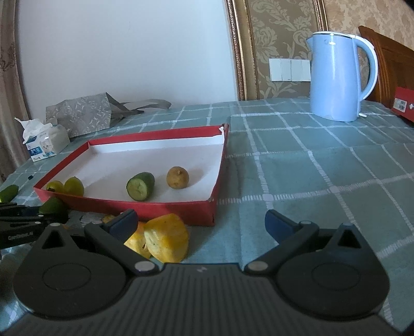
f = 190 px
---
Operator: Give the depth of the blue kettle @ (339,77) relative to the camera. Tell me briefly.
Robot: Approximately 35.1 cm.
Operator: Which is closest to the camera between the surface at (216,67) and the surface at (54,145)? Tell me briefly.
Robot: The surface at (54,145).
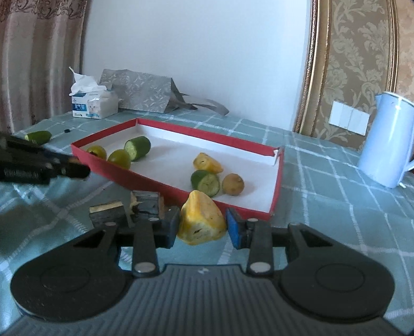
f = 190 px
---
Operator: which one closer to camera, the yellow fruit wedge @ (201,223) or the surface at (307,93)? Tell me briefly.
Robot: Looks like the yellow fruit wedge @ (201,223).
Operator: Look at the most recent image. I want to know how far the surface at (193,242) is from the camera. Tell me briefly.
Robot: Looks like 12.5 cm.
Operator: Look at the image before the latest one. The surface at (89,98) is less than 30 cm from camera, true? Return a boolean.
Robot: false
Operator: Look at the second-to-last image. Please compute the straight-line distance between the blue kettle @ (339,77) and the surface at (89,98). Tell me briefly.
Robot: Best guess: 71.3 cm.
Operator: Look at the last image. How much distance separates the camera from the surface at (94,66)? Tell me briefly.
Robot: Roughly 94.1 cm from the viewpoint.
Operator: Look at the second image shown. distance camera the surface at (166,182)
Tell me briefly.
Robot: The surface at (166,182) sits about 27.1 cm away.
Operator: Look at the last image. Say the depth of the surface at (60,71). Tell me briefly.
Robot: The depth is 79.7 cm.
